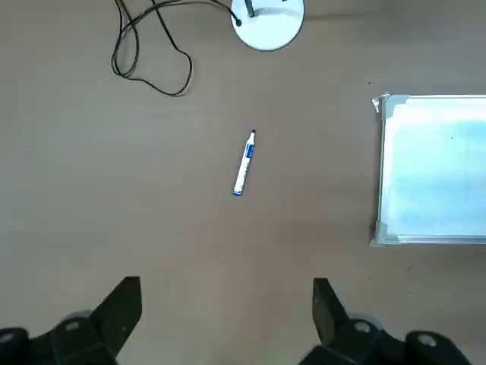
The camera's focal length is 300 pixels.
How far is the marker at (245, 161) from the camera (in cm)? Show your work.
True span ≈ 13.4 cm
Opposite edges: (236, 194), (254, 130)
Apparent span = √((254 - 236)² + (194 - 130)²) = 66 px
Depth = focal length · true span / apparent span = 300 · 13.4 / 66 = 60.9 cm
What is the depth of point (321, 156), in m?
0.596
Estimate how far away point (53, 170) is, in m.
0.622
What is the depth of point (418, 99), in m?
0.567
